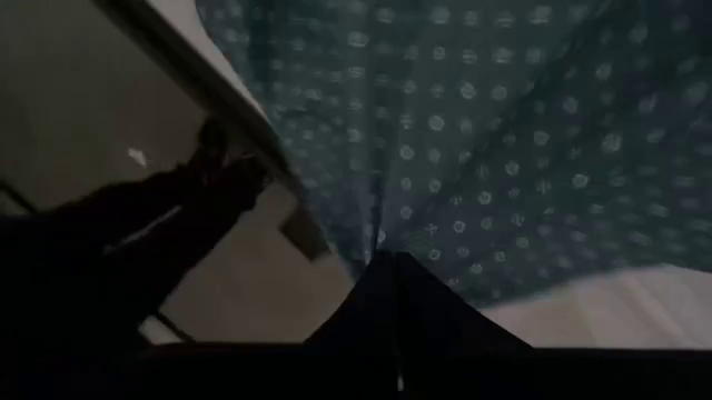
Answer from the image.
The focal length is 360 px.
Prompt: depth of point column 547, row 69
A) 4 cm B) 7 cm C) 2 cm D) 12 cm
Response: D)

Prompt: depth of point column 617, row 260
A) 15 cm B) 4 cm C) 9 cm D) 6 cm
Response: A)

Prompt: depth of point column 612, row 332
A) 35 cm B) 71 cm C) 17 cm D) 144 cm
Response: C)

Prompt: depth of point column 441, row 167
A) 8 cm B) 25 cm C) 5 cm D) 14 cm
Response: D)

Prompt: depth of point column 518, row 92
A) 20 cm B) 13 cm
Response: B)

